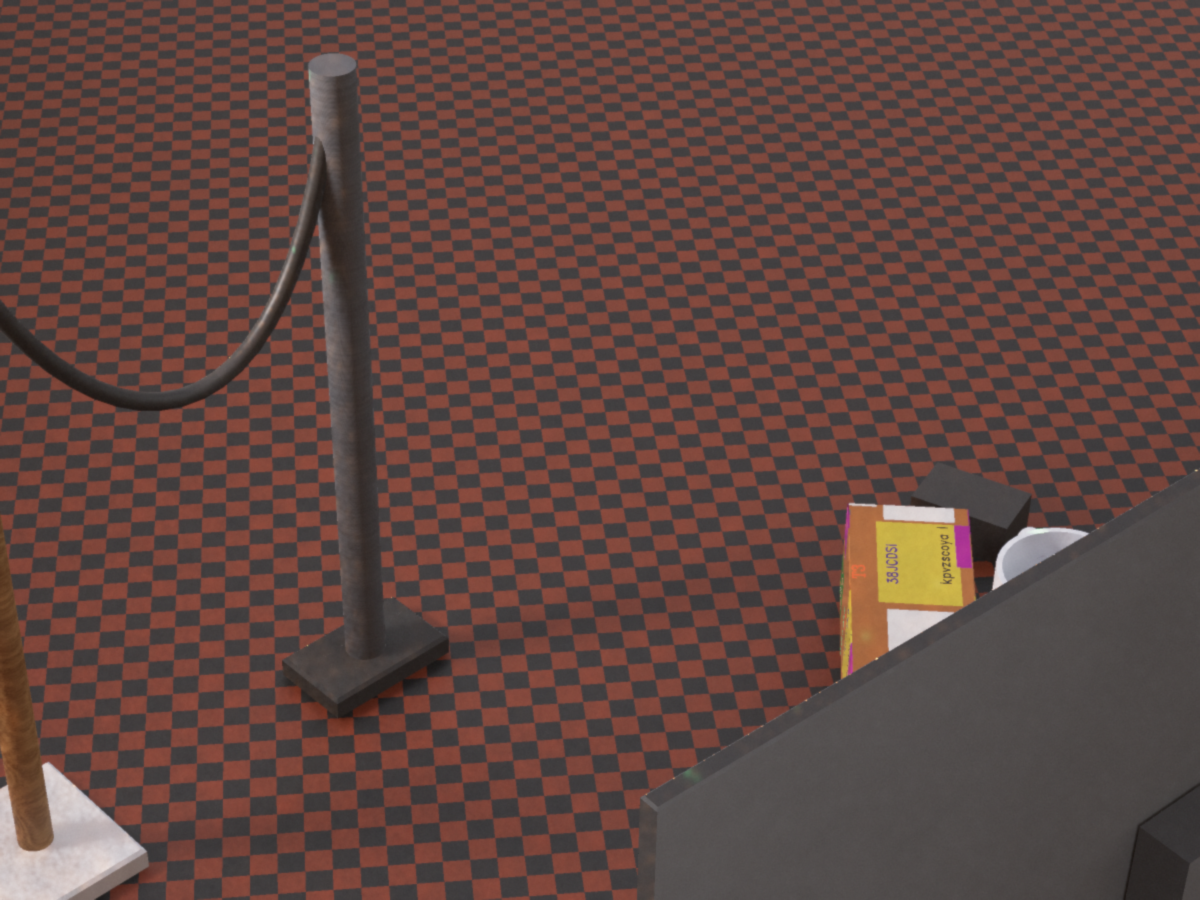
Along the viewing direction, how far away is the block at x=983, y=504? Tell me briefly.

5.1 feet, roughly.

Is the spot at x=1018, y=497 more distant from the camera than 10 feet? Yes or no?

no

farther from camera: the spot at x=29, y=849 than the spot at x=214, y=495? Yes or no?

no

Report the depth value at the spot at x=588, y=269. Tell me briefly.

Depth: 5.9 feet.

Guess how far the spot at x=946, y=603 is from the lens. Tell me briefly.

It's 4.7 feet away.

How far away from the viewer does the spot at x=531, y=107 sit? Tell me briefly.

I'd say 6.5 feet.

